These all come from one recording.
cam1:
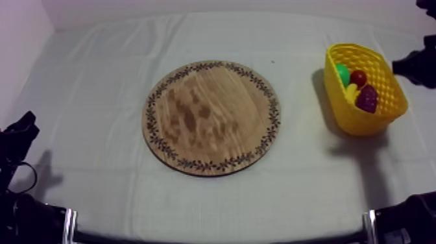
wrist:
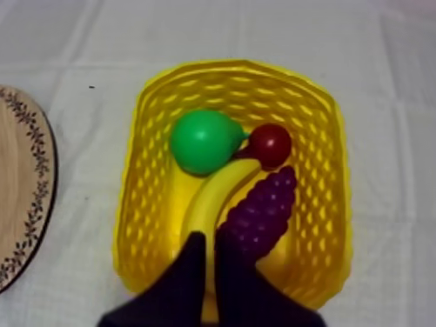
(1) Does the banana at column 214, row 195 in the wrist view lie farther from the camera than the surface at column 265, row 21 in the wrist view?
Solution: No
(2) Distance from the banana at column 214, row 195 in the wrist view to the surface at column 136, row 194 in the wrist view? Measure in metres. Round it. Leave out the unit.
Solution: 0.08
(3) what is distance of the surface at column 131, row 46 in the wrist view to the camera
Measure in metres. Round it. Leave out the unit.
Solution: 0.43
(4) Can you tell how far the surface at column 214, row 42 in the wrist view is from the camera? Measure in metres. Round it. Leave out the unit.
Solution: 0.43
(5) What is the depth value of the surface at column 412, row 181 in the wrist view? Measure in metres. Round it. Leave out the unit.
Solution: 0.36
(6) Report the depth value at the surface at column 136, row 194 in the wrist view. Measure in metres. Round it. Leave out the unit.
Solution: 0.28
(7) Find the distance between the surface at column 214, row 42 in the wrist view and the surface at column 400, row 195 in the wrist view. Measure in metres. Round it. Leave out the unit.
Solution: 0.31
